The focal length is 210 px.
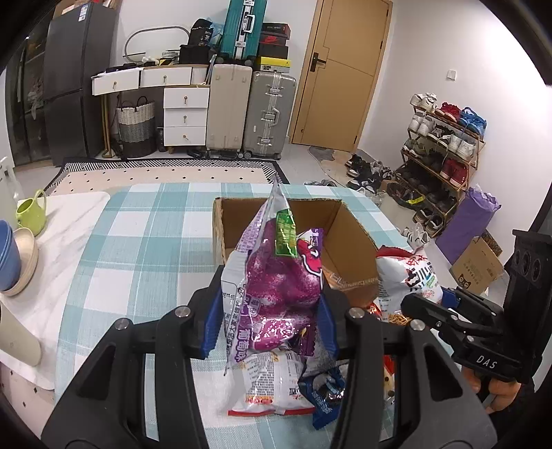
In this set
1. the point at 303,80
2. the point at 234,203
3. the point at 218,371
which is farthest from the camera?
the point at 303,80

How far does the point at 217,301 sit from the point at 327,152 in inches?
115.64

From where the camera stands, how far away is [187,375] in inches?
1.82

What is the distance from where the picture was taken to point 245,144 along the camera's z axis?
6.604ft

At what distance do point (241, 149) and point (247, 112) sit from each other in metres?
0.40

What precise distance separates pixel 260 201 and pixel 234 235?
8.1 centimetres

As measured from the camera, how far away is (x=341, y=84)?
2.23 metres

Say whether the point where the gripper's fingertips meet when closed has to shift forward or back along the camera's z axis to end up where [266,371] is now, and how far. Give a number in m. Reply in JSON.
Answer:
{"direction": "forward", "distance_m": 0.073}

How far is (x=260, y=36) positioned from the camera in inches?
57.32

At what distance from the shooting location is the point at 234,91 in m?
1.65

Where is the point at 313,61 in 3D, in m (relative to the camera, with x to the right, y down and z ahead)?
(0.510, -1.837, 1.993)

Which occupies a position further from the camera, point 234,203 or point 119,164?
point 119,164

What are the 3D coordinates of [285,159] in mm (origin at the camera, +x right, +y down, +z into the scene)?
(164, -623, 2262)

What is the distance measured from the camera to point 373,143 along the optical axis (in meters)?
2.64

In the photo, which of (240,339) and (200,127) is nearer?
(240,339)

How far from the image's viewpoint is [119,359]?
0.148 ft

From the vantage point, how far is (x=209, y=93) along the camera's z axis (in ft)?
5.31

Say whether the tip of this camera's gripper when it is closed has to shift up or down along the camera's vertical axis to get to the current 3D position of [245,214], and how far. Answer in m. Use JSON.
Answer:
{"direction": "up", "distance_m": 0.039}

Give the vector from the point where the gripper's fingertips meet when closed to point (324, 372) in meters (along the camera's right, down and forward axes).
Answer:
(0.074, 0.177, 0.094)

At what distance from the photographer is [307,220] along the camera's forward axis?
40.4 cm

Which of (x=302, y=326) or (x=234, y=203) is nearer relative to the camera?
(x=302, y=326)

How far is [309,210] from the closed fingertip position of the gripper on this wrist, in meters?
0.28

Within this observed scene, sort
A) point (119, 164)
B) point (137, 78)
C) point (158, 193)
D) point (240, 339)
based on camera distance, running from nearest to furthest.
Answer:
point (240, 339), point (158, 193), point (137, 78), point (119, 164)

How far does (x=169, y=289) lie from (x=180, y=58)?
6.665 feet

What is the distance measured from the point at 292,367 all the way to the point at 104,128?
261.2 centimetres

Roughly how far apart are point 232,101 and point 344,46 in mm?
1666

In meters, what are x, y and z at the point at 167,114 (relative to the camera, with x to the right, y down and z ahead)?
(-0.974, -0.965, 1.658)
